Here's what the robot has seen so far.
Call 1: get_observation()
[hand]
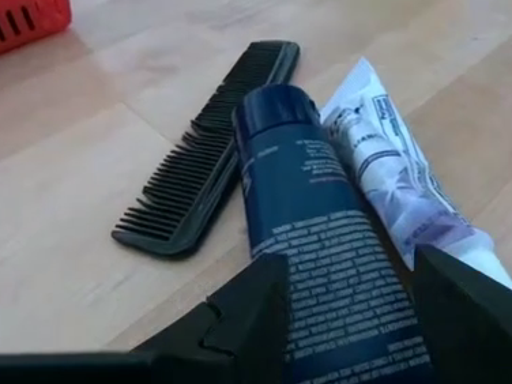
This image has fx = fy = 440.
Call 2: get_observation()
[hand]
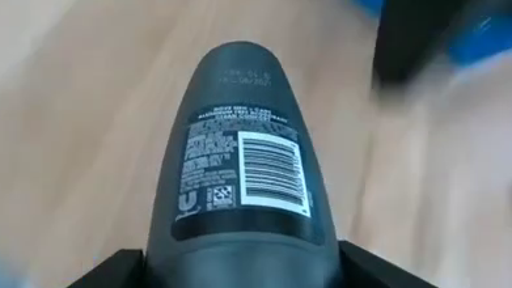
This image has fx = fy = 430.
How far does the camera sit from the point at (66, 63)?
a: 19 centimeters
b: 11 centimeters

a: 19 centimeters

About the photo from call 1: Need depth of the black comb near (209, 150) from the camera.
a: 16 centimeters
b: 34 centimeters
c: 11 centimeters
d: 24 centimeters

a: 16 centimeters

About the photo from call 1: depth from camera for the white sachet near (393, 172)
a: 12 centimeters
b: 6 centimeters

a: 12 centimeters

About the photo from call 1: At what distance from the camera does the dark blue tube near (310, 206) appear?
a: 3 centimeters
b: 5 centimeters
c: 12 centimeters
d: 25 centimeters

c: 12 centimeters

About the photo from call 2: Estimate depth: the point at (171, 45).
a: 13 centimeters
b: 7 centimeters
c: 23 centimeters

c: 23 centimeters

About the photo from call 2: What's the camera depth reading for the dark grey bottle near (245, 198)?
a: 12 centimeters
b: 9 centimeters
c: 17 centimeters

b: 9 centimeters

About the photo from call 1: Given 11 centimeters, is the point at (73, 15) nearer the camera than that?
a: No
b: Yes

a: No

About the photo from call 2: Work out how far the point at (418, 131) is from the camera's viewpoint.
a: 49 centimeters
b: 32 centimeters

b: 32 centimeters

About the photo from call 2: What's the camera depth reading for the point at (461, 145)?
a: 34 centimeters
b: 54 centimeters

a: 34 centimeters

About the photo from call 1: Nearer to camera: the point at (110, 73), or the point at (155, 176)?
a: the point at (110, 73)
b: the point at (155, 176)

b: the point at (155, 176)

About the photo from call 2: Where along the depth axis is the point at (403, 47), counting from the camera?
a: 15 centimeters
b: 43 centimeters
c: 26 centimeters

a: 15 centimeters

